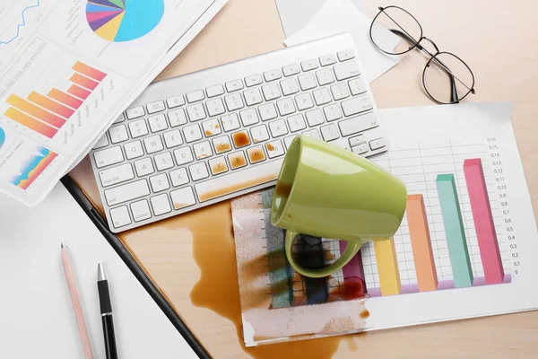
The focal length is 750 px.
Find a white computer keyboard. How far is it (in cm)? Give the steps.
Position in the image: (229, 128)
Edges: (98, 182), (361, 77)
Size in the image = √((361 − 98)² + (182 − 77)²) = 283 px
Real size ≈ 28.0 cm
Depth = focal length × real size ÷ size in the image = 750 × 28.0 ÷ 283 = 74.2 cm
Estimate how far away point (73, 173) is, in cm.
73.3
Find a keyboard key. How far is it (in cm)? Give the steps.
Position in the image: (238, 180)
Edges: (196, 193), (280, 167)
Size in the image = √((280 − 196)² + (193 − 167)²) = 88 px
Real size ≈ 8.5 cm
Depth = focal length × real size ÷ size in the image = 750 × 8.5 ÷ 88 = 72.4 cm
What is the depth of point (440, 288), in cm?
72.8
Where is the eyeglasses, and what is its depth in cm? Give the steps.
Position in the image: (439, 64)
Edges: (377, 13), (466, 95)
Size in the image = √((466 − 377)² + (95 − 13)²) = 121 px
Real size ≈ 12.6 cm
Depth = focal length × real size ÷ size in the image = 750 × 12.6 ÷ 121 = 78.1 cm
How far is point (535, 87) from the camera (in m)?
0.78
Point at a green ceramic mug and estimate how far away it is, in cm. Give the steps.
Position in the image: (334, 200)
Edges: (276, 184), (402, 216)
Size in the image = √((402 − 276)² + (216 − 184)²) = 130 px
Real size ≈ 11.2 cm
Depth = focal length × real size ÷ size in the image = 750 × 11.2 ÷ 130 = 64.6 cm
